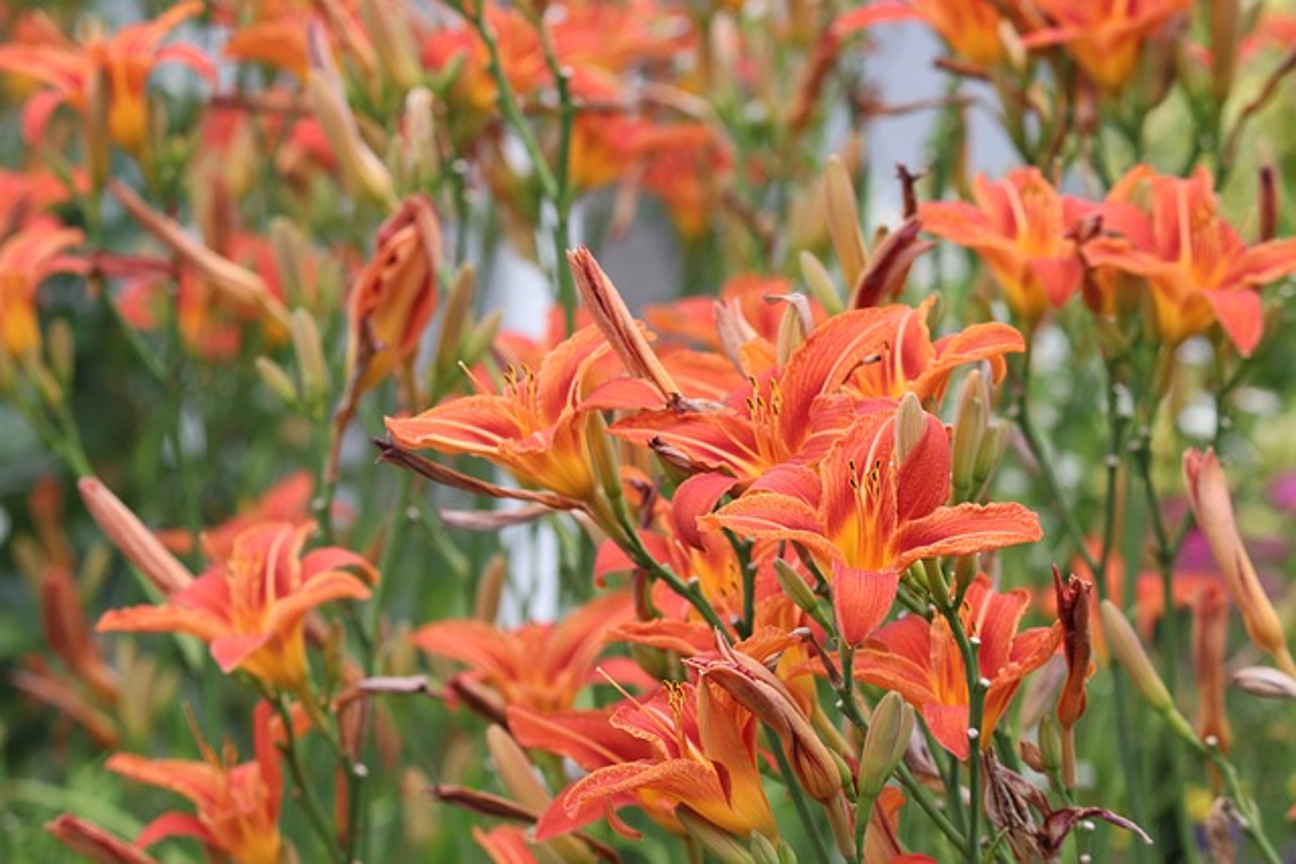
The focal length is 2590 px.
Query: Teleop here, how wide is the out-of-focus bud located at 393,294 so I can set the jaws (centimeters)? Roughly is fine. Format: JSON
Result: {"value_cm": 3}
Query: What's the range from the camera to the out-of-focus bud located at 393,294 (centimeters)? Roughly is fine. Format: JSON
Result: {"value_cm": 98}
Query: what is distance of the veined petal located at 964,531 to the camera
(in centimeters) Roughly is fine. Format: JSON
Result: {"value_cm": 73}
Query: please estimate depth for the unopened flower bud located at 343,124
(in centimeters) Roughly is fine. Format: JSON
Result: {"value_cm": 108}
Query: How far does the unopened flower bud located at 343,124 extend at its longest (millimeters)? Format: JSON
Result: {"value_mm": 79}
